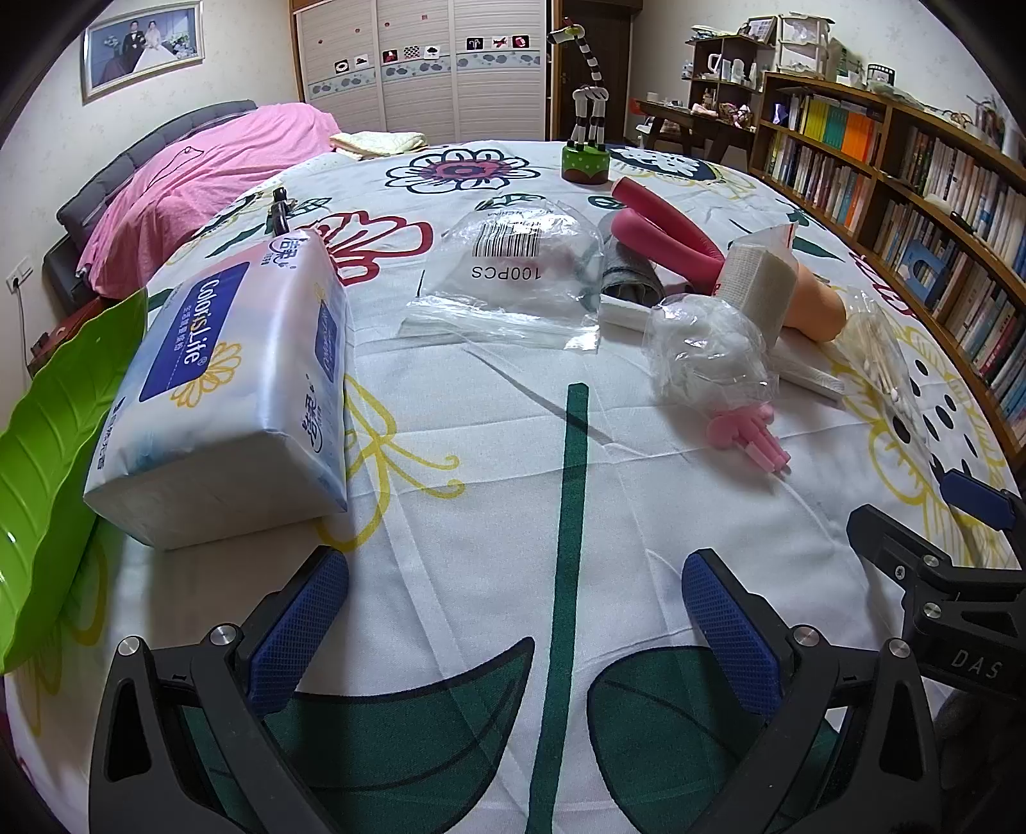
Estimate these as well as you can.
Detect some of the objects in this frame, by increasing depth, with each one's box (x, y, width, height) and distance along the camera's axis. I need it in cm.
tissue pack: [84, 231, 267, 318]; 7.9 cm
clear plastic bag: [643, 294, 135, 123]; 12.4 cm
pink plastic toy hand: [707, 404, 84, 69]; 13.6 cm
white bandage roll: [715, 243, 82, 105]; 13.8 cm
red curved tube: [612, 178, 113, 116]; 15.9 cm
gray fabric roll: [598, 212, 67, 95]; 16.9 cm
clear plastic bag: [402, 199, 201, 153]; 17.8 cm
giraffe figurine: [548, 18, 62, 167]; 28.5 cm

